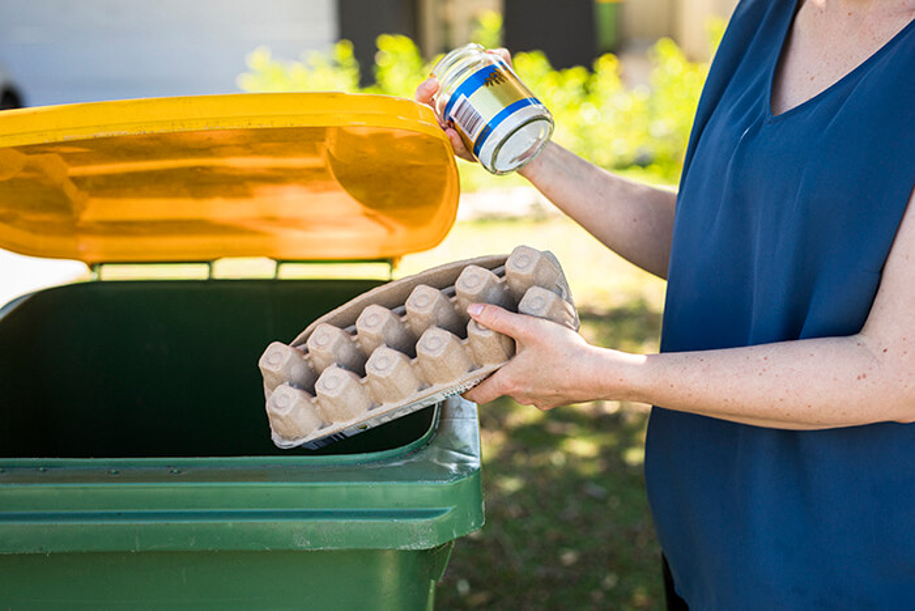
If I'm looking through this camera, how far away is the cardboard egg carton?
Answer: about 1.115 m
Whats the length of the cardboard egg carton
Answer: about 0.270 m
